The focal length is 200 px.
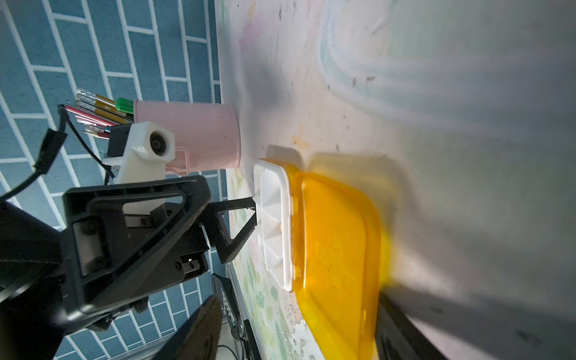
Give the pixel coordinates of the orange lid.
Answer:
[336, 250]

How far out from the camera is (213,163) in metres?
0.282

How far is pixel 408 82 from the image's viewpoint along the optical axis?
70mm

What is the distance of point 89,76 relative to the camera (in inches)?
12.79

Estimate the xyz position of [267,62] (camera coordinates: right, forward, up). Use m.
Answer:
(-0.019, 0.166, 0.094)

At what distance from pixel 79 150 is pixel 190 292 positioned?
0.421 meters

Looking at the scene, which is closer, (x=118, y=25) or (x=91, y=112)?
(x=91, y=112)

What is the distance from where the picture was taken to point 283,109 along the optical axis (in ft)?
0.499

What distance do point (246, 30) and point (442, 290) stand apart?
0.239 meters

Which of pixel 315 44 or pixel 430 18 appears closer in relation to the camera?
pixel 430 18

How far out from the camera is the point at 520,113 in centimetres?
4.8

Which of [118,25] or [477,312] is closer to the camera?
[477,312]

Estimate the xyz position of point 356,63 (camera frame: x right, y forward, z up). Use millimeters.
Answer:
(29, 87, 49)

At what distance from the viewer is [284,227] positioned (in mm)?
130

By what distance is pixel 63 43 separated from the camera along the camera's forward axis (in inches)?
11.78

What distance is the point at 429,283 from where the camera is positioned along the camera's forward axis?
7.2cm

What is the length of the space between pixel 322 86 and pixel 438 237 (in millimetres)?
84

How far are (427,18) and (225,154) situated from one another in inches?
10.06
